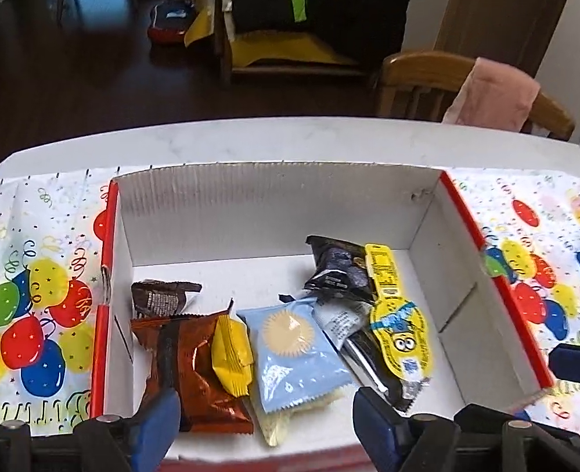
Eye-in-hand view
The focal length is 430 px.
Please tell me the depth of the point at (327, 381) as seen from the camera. Approximately 280 millimetres
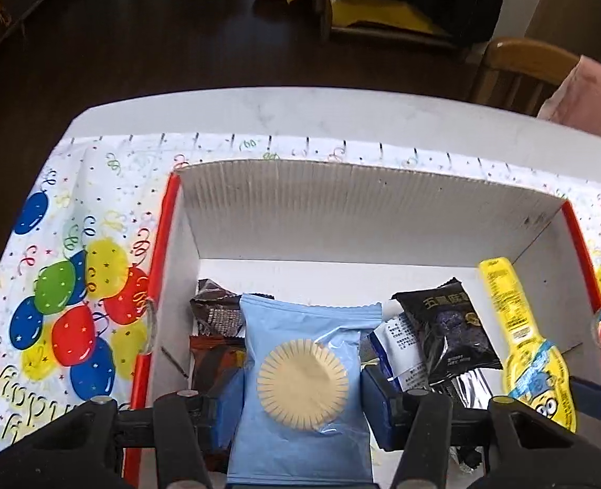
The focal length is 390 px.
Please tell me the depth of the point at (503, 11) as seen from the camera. Approximately 1649 millimetres
